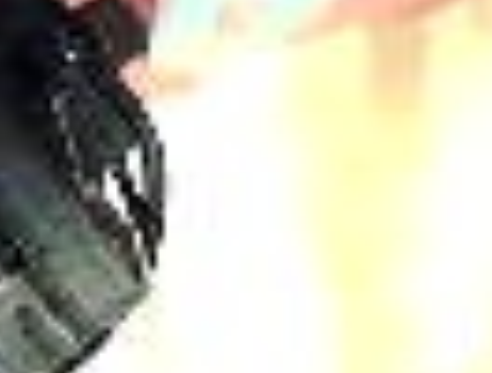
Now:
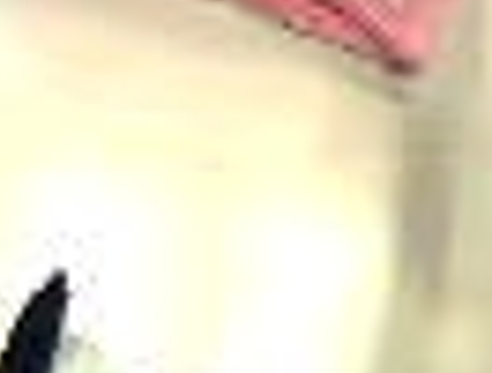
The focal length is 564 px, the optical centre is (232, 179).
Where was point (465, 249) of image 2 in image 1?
[376, 201]
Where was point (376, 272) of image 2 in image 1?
[260, 260]
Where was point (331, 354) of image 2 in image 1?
[224, 346]
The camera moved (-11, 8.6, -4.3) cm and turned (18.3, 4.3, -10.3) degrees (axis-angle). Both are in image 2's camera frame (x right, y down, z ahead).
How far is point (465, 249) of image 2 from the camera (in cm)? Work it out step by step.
Same point in image 1: (376, 201)
Lens distortion: too large to triangulate
Estimated depth ≈ 36.9 cm
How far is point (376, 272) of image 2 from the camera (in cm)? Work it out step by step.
Same point in image 1: (260, 260)
Lens distortion: small
Without the rotation = (260, 260) rotated by (-18.3, -4.3, 10.3) degrees = (184, 459)
Shift in x = 184 - 376 = -192 px
Pixels from centre = 184 - 232 = -48 px
Depth = (focal length × move right - pixels from centre × move ahead) / shift = (564 × (-11) - (-48) × (-4.3)) / (-192) = (-6204 - 206.4) / (-192) = -6410.4 / (-192) = 33.4 cm
